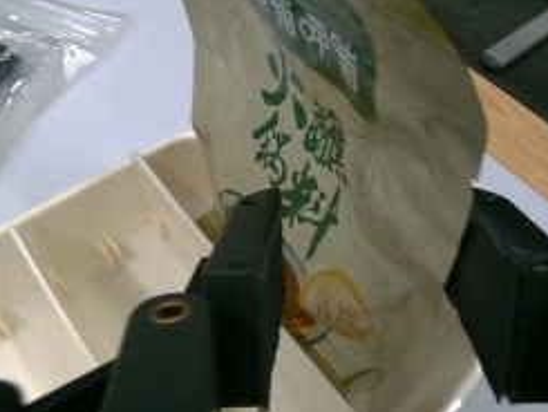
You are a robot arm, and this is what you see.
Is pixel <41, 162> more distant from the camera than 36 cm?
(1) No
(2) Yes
1
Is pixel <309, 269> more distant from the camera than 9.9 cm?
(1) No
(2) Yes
2
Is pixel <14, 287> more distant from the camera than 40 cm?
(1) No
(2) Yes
1
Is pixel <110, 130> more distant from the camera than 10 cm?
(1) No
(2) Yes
2
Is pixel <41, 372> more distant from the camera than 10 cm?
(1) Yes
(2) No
1
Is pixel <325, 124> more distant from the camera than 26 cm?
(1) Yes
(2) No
2
